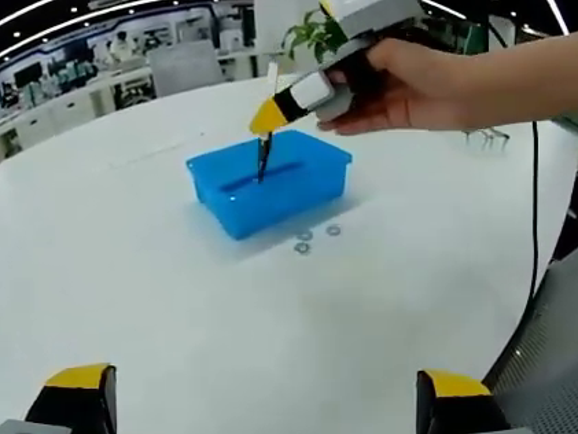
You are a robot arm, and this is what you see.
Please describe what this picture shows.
A hand holds a device with a yellow and black tip over a blue container on a white table, with a few small metal rings nearby and a laboratory-like room in the background.

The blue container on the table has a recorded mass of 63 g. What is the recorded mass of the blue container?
63 g

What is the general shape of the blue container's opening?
Roughly rectangular

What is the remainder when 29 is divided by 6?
The remainder when 29 is divided by 6 is 5.

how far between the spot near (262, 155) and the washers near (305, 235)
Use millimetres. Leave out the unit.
92

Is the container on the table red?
No, the container on the table is not red.

